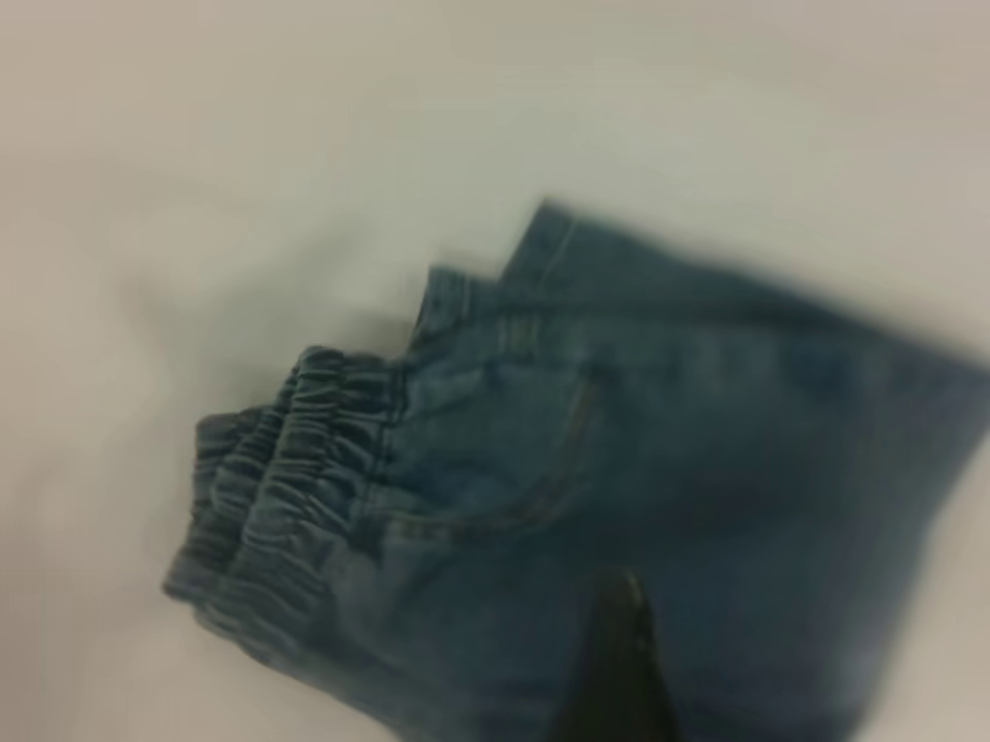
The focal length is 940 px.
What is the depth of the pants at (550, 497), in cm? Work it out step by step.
Real size ≈ 27.6 cm
Edge pixels: (279, 393), (893, 630)
Apparent size = sqrt((893 - 279)^2 + (630 - 393)^2) = 658 px
Distance from the camera = focal length * real size / apparent size = 940 * 27.6 / 658 = 39.4 cm
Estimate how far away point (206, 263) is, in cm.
42.4
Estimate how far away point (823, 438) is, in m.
0.392
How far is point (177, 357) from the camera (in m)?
0.423
